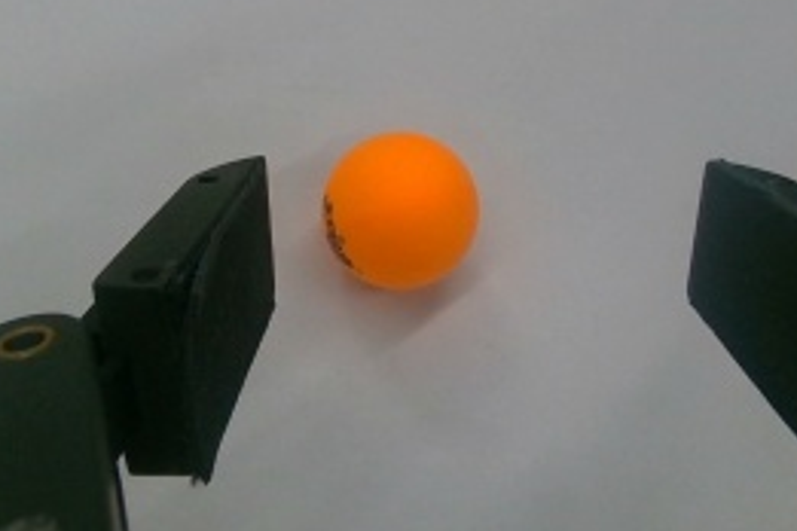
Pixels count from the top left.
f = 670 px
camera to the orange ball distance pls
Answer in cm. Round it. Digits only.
16
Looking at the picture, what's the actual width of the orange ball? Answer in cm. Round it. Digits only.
4
